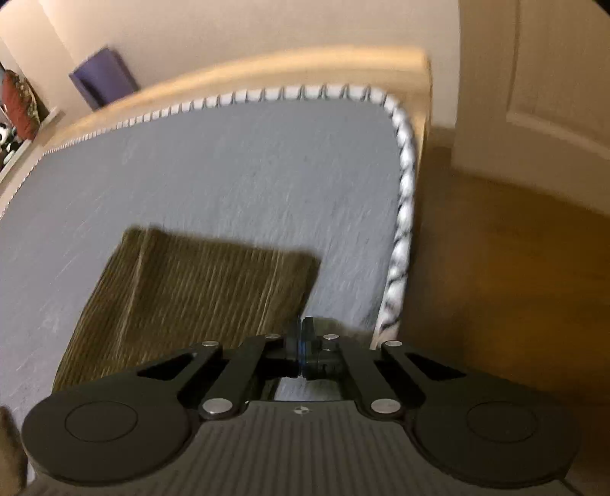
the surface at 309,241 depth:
21.9 cm
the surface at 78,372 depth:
20.1 cm
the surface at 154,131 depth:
43.6 cm
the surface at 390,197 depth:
21.9 cm
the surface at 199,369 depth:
7.3 cm
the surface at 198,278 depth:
22.2 cm
